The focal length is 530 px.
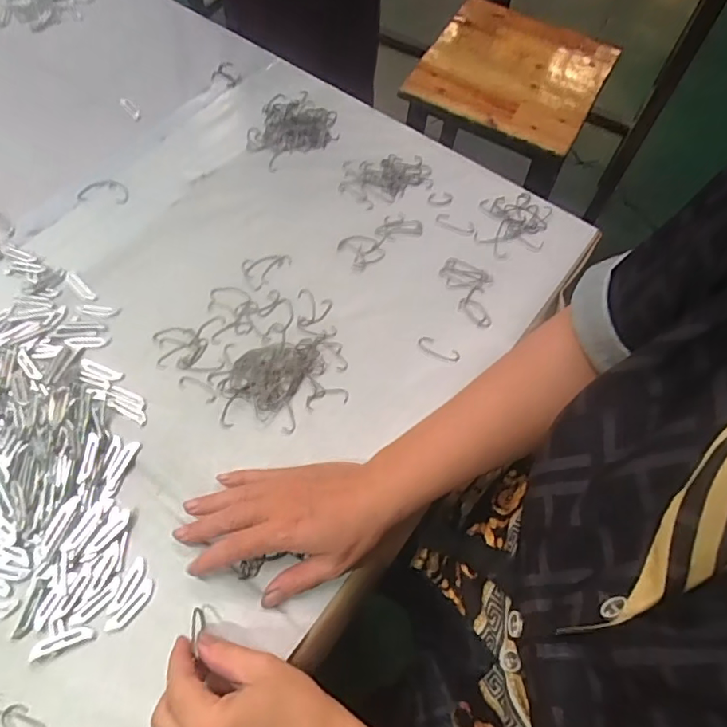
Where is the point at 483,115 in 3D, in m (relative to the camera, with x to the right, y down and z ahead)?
(0.190, -0.392, 0.842)

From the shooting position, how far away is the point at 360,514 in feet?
1.24

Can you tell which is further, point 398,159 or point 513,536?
point 398,159

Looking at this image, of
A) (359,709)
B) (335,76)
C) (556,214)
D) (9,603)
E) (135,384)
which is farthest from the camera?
(335,76)

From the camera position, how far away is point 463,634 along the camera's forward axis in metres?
0.39

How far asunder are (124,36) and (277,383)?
530 mm

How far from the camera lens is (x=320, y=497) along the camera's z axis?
0.39 meters

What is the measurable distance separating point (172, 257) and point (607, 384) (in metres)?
0.42

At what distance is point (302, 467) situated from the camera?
16.69 inches

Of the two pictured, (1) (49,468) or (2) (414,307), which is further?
(2) (414,307)

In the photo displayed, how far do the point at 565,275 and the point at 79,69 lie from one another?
2.059 feet

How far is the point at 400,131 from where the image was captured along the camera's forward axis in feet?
2.03

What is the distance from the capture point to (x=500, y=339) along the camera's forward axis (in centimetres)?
49.5

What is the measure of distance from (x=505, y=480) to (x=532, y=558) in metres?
0.18

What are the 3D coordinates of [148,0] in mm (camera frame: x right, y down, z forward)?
(-275, -465, 682)

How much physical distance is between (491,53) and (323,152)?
0.52 m

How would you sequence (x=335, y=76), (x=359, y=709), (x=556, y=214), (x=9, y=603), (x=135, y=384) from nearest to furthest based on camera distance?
(x=9, y=603)
(x=135, y=384)
(x=556, y=214)
(x=359, y=709)
(x=335, y=76)

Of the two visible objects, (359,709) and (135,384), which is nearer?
(135,384)

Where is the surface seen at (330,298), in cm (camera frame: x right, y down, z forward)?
(-3.2, -6.3, 51.2)

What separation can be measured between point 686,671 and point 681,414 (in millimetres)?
101

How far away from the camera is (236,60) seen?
0.66 meters

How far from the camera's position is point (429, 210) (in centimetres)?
56.7

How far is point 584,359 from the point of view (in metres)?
0.37
